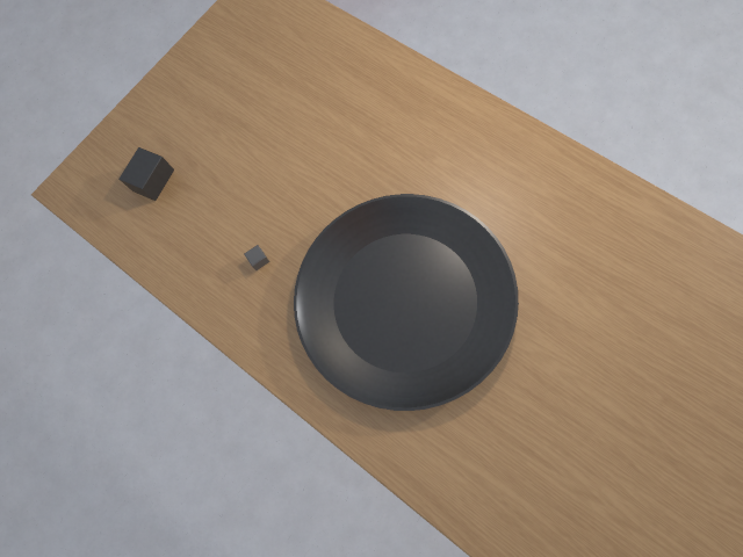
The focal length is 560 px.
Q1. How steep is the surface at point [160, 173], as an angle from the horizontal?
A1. 89 degrees.

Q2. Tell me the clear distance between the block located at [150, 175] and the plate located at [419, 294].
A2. 24.1 cm.

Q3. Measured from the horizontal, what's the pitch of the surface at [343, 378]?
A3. 30 degrees.

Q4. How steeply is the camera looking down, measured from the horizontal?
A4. 72 degrees.

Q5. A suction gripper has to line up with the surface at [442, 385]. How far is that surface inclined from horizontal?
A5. 27 degrees.

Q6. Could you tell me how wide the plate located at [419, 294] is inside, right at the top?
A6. 26.6 cm.

